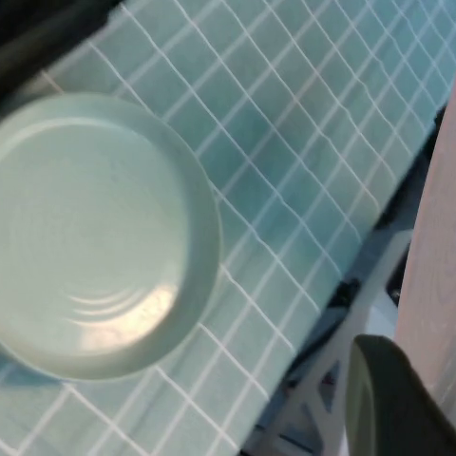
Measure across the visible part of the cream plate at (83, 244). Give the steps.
True size ~ 19.8 cm
Opposite edges: (51, 375), (119, 101)
Size in the image = sqrt((119 - 51)**2 + (375 - 101)**2) = 282 px
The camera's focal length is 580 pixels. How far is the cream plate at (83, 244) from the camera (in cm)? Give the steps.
Depth = focal length * true size / size in the image = 580 * 19.8 / 282 = 40.7 cm
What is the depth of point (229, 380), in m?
0.50
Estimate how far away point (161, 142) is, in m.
0.45
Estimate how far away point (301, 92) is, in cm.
64.6
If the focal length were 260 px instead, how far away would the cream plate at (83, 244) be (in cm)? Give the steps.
Depth = focal length * true size / size in the image = 260 * 19.8 / 282 = 18.3 cm
